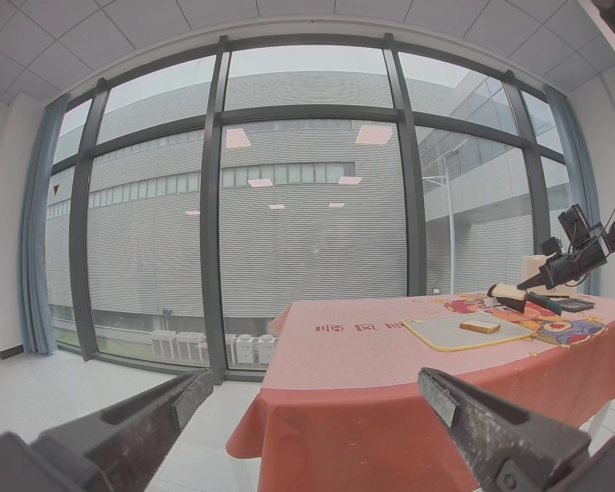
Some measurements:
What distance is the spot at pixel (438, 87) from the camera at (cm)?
The camera is 163.3 cm from the spot at pixel (438, 87).
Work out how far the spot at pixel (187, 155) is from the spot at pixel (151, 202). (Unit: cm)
Roughly 48.4 cm in a straight line.
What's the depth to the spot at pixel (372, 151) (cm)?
About 162.5 cm from the camera.
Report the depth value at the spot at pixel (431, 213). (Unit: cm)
The camera is 157.4 cm from the spot at pixel (431, 213).
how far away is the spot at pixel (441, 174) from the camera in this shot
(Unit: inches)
About 62.9 in from the camera.
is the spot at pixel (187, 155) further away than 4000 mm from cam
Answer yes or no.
No.
